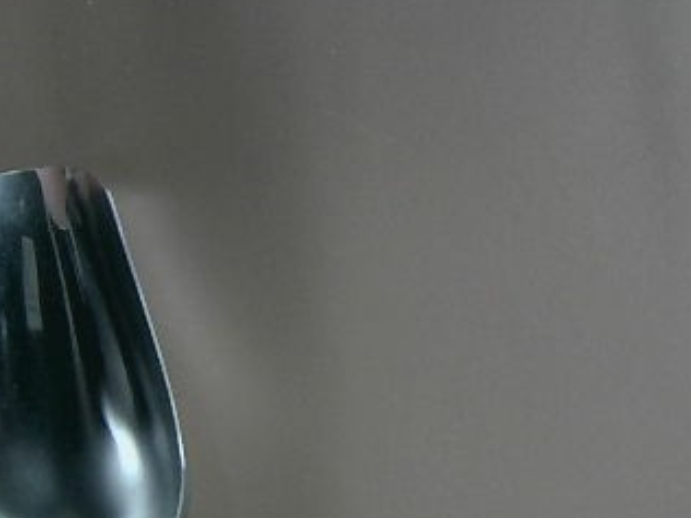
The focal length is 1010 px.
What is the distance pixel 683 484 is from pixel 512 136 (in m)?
0.128

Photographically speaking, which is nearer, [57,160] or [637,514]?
[637,514]

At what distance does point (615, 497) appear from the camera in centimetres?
32.2

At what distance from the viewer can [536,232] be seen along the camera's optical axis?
325mm

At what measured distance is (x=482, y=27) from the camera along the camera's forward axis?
0.327 metres

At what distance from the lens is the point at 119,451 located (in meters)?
0.322

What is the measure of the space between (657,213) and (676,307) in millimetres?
31

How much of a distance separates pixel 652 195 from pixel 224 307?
0.474ft

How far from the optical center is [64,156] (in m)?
0.346

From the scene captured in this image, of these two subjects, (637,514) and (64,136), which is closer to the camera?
(637,514)

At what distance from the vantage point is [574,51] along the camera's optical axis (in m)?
0.323

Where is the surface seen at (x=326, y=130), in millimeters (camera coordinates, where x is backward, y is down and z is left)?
(-334, -42, 6)

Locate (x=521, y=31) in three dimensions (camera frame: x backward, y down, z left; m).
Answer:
(-0.325, -0.073, -0.057)

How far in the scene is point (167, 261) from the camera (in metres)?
0.342

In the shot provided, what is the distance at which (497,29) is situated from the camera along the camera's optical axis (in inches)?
12.84

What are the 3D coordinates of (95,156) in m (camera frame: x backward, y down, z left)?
(-0.345, -0.033, 0.080)

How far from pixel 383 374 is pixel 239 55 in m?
0.113

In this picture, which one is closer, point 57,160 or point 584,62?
point 584,62

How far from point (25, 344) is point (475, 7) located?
17.6 centimetres

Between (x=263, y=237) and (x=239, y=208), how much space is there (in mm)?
12

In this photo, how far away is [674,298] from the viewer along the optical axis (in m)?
0.319
